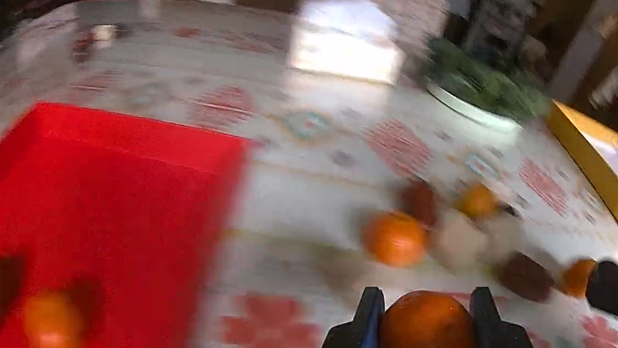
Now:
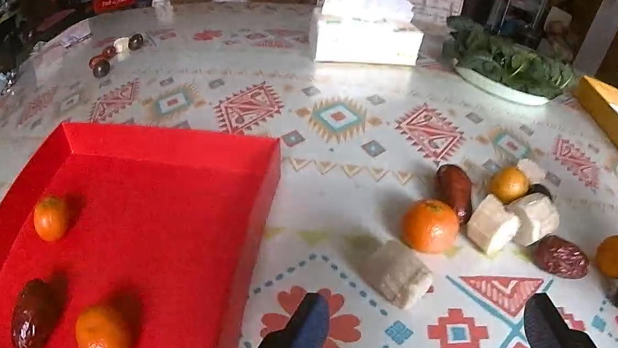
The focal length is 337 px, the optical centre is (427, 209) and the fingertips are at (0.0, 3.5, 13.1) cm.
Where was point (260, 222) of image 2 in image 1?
[225, 222]
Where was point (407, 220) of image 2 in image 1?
[372, 231]
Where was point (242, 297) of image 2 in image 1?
[201, 297]
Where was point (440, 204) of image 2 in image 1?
[406, 217]
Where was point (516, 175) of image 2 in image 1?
[483, 194]
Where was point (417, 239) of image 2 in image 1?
[381, 250]
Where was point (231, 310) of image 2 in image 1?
[190, 309]
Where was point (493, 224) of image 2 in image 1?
[459, 240]
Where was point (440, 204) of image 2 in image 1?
[407, 218]
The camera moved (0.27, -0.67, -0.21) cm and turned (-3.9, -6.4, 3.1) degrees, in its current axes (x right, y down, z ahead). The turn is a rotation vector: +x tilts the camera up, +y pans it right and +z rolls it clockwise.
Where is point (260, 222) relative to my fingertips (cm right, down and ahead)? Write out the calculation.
Match in image 1: (225, 222)
Lens distortion: too large to triangulate
Depth: about 18.6 cm
Right of the camera: about -10.1 cm
Down from the camera: about 0.8 cm
From the fingertips = (right, down, depth) - fingertips = (-10.1, 0.8, 18.6) - (0.0, 3.5, 13.1) = (-10.1, -2.7, 5.5) cm
Between the fingers? no
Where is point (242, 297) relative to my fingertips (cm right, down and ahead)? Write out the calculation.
Match in image 1: (201, 297)
Lens distortion: too large to triangulate
Depth: about 15.5 cm
Right of the camera: about -9.8 cm
Down from the camera: about 4.7 cm
From the fingertips = (right, down, depth) - fingertips = (-9.8, 4.7, 15.5) - (0.0, 3.5, 13.1) = (-9.8, 1.2, 2.4) cm
Between the fingers? no
